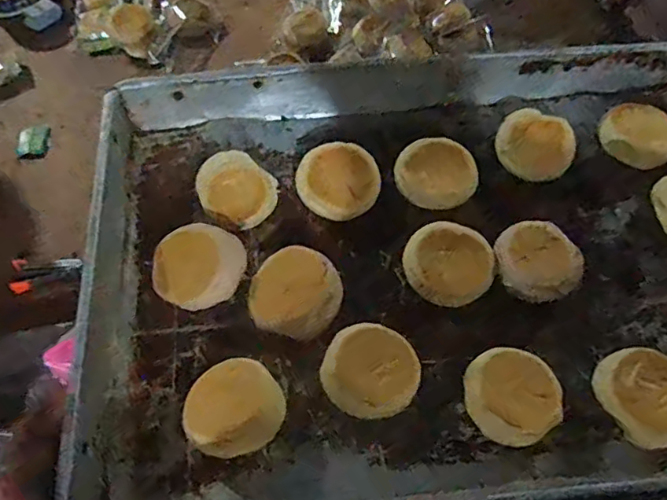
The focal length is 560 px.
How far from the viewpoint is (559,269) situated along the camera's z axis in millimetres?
494

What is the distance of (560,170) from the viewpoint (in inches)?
21.58

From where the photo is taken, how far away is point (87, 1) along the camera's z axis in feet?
3.435

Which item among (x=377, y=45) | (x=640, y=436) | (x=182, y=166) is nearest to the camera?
(x=640, y=436)

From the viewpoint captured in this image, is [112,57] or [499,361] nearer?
[499,361]

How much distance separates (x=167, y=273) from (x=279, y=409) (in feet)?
0.507

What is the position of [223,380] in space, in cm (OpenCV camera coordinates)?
(-8.3, 9.8, 42.3)

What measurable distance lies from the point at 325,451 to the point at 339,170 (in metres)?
0.250

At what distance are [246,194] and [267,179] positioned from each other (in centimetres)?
2.6

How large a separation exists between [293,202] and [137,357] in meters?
0.200

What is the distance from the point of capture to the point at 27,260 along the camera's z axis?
30.82 inches

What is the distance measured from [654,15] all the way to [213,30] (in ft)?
3.367

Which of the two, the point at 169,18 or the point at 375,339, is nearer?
the point at 375,339

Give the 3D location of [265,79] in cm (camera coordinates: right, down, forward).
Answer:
(-6.8, -17.1, 56.2)

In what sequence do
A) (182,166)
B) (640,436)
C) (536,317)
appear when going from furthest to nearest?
(182,166) → (536,317) → (640,436)

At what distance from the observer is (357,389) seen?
43.6 centimetres

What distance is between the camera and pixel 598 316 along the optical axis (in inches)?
19.46

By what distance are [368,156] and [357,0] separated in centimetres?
57.7

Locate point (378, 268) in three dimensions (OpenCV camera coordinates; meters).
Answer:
(0.042, 0.017, 0.517)

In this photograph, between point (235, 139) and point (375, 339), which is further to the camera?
point (235, 139)

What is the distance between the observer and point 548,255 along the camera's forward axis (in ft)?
1.637

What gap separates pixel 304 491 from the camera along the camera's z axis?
0.416 m

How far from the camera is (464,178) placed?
0.553 meters
